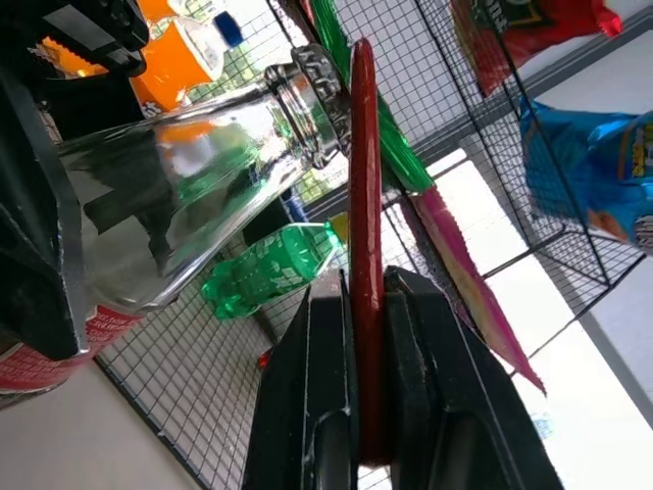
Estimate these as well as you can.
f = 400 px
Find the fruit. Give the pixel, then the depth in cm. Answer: I can't tell, because I don't see any fruit.
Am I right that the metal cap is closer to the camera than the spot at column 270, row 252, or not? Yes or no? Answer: Yes
